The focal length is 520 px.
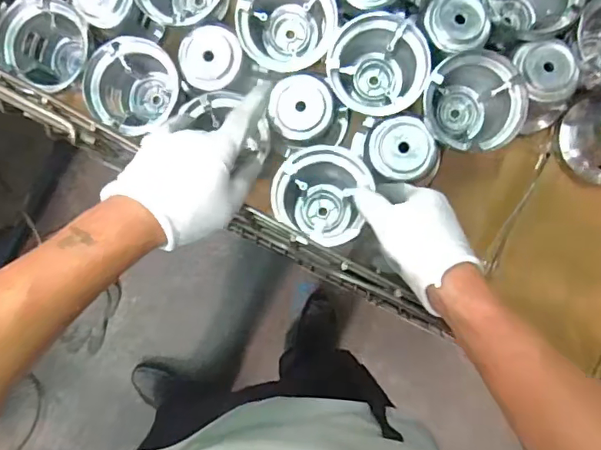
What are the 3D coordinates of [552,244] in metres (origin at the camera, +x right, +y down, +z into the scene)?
(0.270, 0.021, 0.558)

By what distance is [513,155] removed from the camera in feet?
1.808

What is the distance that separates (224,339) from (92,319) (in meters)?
0.326

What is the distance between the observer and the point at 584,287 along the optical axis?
55.3 centimetres

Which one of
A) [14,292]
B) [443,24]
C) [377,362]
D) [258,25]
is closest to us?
[14,292]

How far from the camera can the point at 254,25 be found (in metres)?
0.529

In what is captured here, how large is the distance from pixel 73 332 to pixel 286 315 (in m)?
0.524

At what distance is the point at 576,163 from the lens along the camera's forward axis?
1.780 feet

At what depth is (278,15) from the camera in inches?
20.90

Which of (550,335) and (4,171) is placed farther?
(4,171)

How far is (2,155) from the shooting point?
1034mm

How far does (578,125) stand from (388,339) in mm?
821

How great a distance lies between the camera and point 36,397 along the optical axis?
1.259 meters

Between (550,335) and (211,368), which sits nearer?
(550,335)

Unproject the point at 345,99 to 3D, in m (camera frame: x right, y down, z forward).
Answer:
(0.043, -0.120, 0.494)

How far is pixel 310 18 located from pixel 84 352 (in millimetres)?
1061

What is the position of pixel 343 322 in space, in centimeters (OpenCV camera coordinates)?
(10.5, 23.8, 128.4)

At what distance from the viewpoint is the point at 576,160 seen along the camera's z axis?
21.23 inches

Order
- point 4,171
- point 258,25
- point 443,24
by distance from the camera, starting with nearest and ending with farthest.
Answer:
point 443,24
point 258,25
point 4,171

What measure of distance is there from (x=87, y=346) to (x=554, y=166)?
1.134 m

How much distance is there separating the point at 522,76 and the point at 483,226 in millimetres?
158

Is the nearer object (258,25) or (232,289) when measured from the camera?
(258,25)

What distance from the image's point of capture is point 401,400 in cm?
123.3
